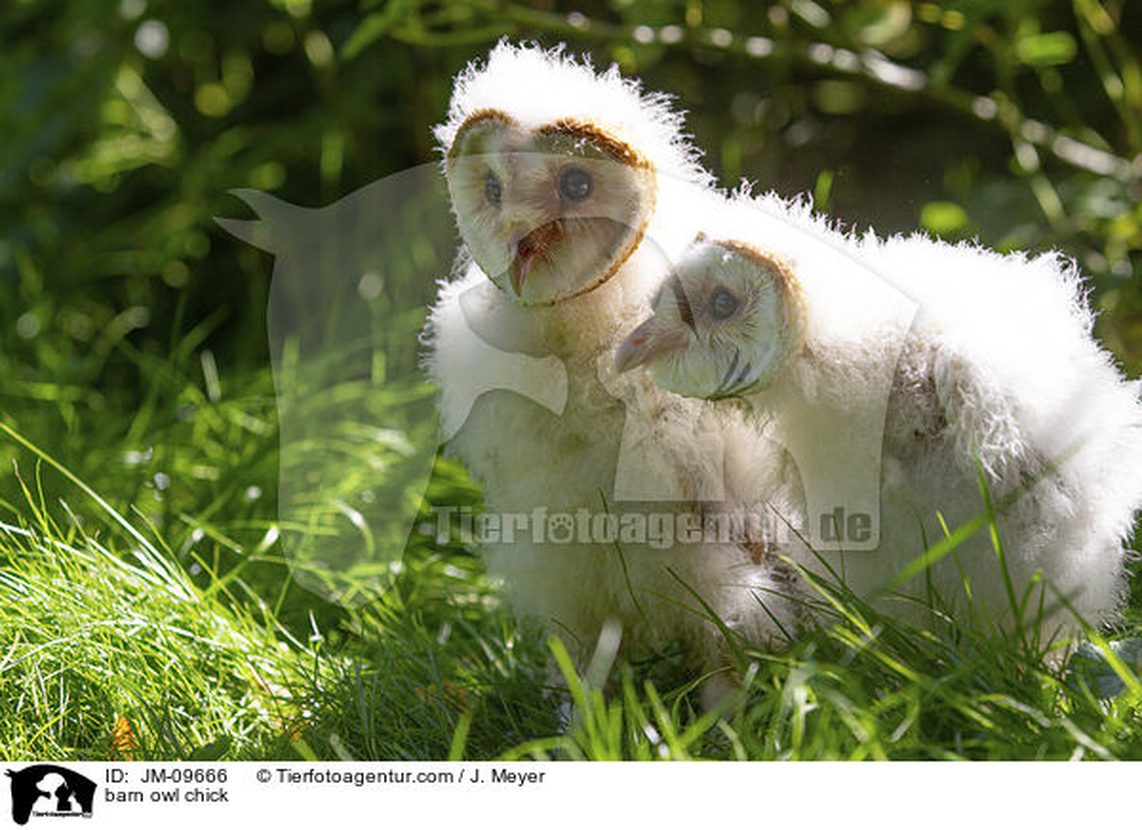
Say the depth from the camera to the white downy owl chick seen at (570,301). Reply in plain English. About 65.1 cm.
